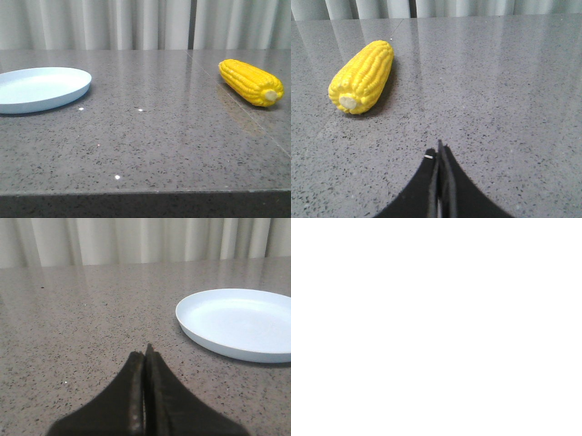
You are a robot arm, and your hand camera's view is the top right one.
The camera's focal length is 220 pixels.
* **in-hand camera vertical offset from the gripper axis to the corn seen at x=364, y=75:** Up by 1.6 cm.
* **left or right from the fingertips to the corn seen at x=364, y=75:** Left.
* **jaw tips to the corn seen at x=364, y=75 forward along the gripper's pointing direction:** 13.5 cm.
